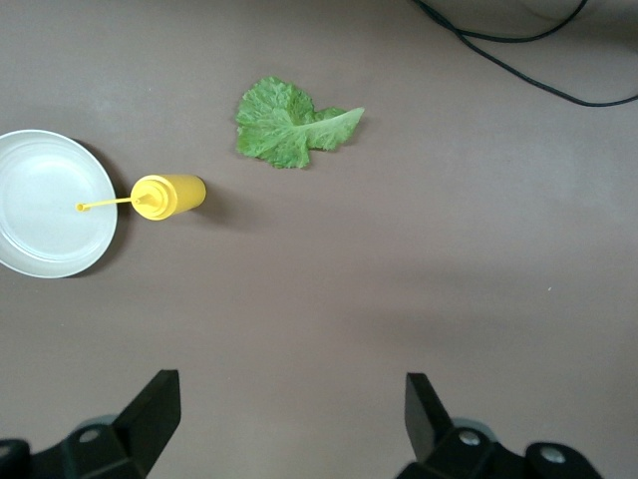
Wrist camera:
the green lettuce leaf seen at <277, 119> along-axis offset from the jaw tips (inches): 15
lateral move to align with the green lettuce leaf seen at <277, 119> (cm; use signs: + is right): -4
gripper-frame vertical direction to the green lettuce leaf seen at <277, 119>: up
